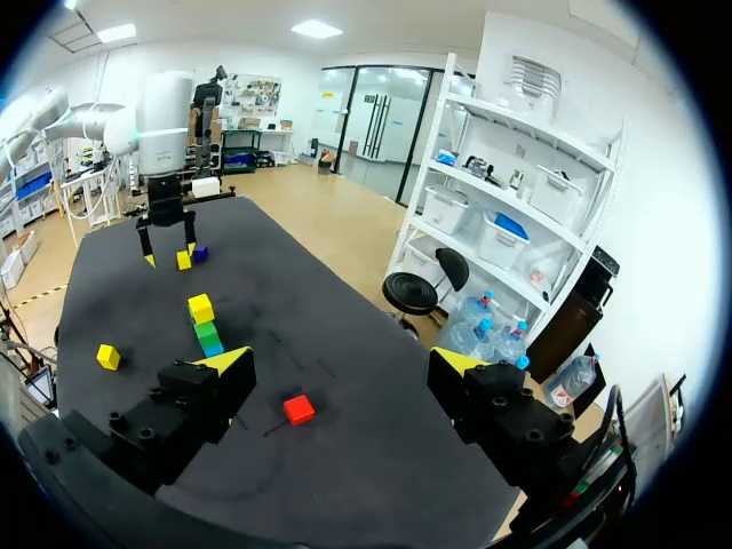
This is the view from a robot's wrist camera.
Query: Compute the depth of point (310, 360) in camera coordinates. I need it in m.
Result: 0.371 meters
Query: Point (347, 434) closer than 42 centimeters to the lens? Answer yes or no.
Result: Yes
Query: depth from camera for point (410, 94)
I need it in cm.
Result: 268.5 centimeters
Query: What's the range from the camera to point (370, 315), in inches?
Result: 19.2 inches
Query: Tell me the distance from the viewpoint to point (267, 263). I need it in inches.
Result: 22.0 inches
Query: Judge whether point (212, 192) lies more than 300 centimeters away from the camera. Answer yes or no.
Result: No
